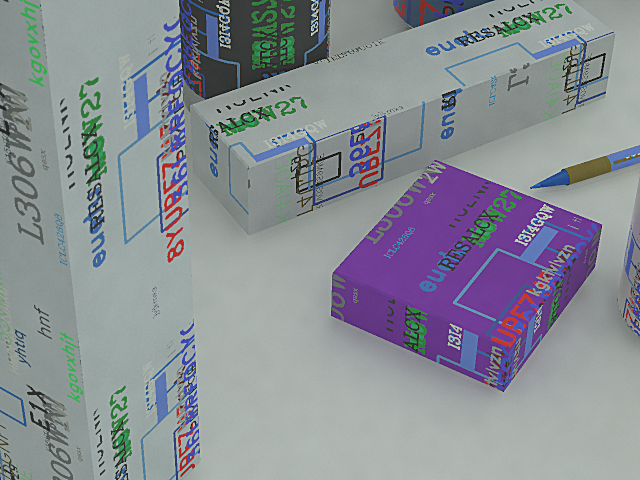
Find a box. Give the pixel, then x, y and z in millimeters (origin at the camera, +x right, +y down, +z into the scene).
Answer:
(395,106), at (32, -57, 706)

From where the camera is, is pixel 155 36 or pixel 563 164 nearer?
pixel 155 36

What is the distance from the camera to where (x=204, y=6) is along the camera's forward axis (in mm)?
712

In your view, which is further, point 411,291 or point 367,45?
point 367,45

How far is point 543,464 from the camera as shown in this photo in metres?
0.607

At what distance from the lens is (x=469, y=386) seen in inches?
25.04

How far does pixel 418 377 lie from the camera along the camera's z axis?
63.9cm

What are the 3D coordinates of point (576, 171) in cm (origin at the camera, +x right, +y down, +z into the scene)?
(11.3, -3.0, 72.4)

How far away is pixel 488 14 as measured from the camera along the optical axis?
760mm

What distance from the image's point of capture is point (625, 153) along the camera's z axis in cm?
73.4

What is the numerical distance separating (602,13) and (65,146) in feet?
1.451

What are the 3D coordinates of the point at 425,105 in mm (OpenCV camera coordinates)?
(45, -58, 710)

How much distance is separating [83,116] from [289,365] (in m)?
0.213

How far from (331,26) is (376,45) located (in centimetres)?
8.2

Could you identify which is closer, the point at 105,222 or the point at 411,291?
the point at 105,222

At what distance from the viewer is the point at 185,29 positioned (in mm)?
733

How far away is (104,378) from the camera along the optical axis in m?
0.521

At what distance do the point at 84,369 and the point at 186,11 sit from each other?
10.16 inches
